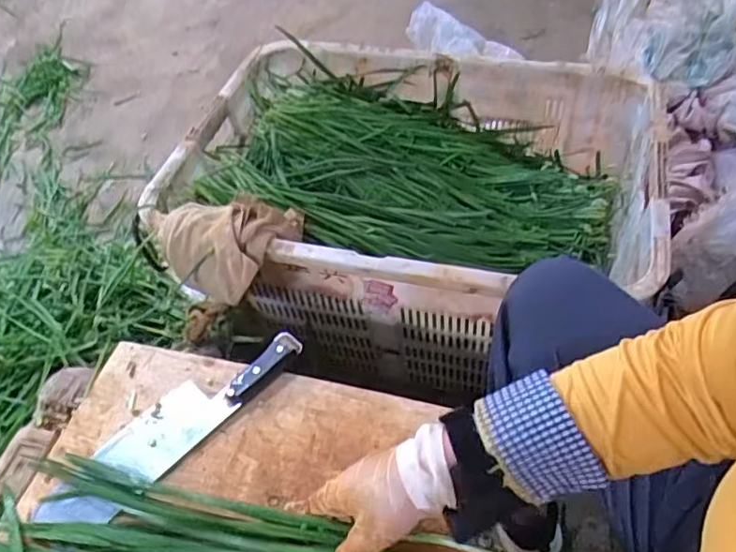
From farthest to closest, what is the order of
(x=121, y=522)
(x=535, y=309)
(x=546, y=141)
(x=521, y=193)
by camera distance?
(x=546, y=141) → (x=521, y=193) → (x=535, y=309) → (x=121, y=522)

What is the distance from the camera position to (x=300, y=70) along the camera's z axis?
102.7 cm

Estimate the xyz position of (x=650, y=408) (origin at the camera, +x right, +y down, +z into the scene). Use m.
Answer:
(0.182, 0.085, 0.368)

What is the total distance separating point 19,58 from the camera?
5.609 feet

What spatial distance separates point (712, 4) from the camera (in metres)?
1.303

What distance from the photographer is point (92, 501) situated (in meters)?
0.530

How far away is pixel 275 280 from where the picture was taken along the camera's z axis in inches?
31.94

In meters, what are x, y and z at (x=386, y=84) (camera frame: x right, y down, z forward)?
(0.035, -0.342, 1.044)

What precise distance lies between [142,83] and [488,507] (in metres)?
1.595

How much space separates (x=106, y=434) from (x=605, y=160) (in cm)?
90.1

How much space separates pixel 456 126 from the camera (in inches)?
42.32

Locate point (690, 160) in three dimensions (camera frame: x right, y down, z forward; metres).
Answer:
(0.663, -0.237, 1.167)

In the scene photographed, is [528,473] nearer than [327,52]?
Yes

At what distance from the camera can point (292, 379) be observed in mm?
598

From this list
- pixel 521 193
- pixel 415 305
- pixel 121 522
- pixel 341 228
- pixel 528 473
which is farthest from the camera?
pixel 521 193

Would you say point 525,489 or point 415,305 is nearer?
point 525,489

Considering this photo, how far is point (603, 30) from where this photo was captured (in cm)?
151.0

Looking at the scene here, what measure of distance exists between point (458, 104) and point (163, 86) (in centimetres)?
97.0

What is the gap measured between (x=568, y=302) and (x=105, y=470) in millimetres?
463

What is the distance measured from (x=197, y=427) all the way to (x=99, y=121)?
4.114ft

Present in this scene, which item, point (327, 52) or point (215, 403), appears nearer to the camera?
point (215, 403)

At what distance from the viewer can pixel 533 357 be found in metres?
0.599

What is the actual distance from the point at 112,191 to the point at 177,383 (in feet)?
2.949
